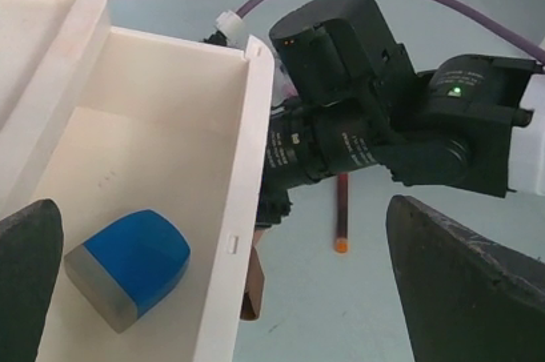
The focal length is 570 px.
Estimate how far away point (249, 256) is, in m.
0.236
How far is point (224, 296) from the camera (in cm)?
22.3
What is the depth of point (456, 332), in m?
0.103
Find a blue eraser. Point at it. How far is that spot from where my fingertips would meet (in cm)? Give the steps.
Where the fingertips would meet: at (219, 207), depth ≈ 14.9 cm
Blue eraser: at (125, 266), depth ≈ 27.2 cm
Ahead = object depth - fingertip depth = 27.2 - 14.9 = 12.3 cm
Right of the fingertips ≈ -4.6 cm
Down from the fingertips ≈ 4.3 cm
Total distance = √(ahead² + right² + down²) = √(12.3² + (-4.6)² + 4.3²) = 13.8 cm
